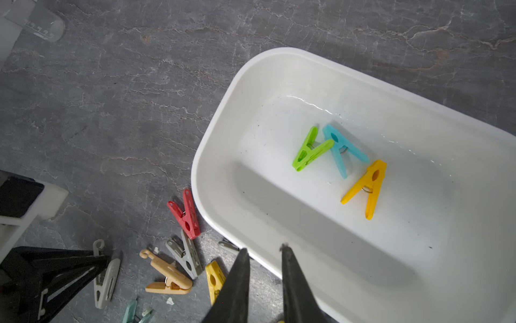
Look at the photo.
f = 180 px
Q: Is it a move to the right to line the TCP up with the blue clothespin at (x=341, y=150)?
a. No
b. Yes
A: b. Yes
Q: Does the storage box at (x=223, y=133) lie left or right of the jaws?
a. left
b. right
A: a. left
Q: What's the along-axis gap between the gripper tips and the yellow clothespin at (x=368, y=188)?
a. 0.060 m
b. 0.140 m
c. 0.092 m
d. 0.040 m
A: c. 0.092 m
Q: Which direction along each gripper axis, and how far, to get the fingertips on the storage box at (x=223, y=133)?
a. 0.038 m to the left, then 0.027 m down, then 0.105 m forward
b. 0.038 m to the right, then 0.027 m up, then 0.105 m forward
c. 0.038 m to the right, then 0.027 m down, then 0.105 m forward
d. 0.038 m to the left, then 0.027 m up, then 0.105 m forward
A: d. 0.038 m to the left, then 0.027 m up, then 0.105 m forward
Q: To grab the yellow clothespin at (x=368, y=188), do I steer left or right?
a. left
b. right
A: b. right
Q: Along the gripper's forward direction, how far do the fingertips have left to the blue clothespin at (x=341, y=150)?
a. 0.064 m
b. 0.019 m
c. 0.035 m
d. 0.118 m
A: d. 0.118 m
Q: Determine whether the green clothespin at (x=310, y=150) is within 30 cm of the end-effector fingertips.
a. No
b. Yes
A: b. Yes
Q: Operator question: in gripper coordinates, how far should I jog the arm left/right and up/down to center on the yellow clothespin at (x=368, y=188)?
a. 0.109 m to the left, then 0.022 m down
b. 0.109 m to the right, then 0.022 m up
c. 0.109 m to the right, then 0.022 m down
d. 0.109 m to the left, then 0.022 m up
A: c. 0.109 m to the right, then 0.022 m down
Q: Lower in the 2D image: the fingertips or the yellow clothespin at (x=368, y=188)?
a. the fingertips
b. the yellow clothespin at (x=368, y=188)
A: a. the fingertips
